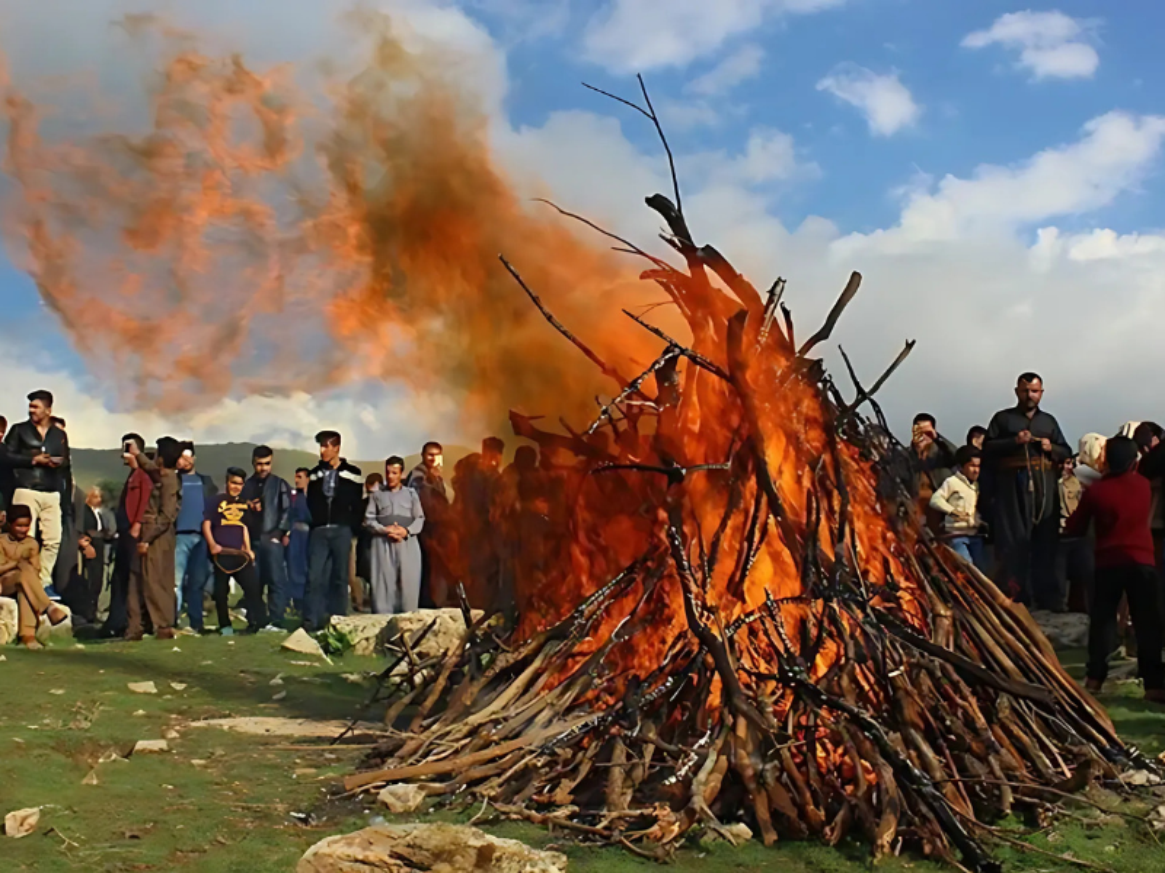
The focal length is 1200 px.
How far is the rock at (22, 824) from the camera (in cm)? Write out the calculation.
Edge pixels: (3, 822), (38, 822)
Physical size ≈ 14.3 cm
Size in pixels = 38 - 3 = 35 px
Distance from the camera = focal length · physical size / size in pixels = 1200 · 14.3 / 35 = 490.3 cm
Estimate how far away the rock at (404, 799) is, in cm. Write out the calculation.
Edge pixels: (377, 795), (426, 795)
Physical size ≈ 22.3 cm
Size in pixels = 426 - 377 = 49 px
Distance from the camera = focal length · physical size / size in pixels = 1200 · 22.3 / 49 = 546.1 cm
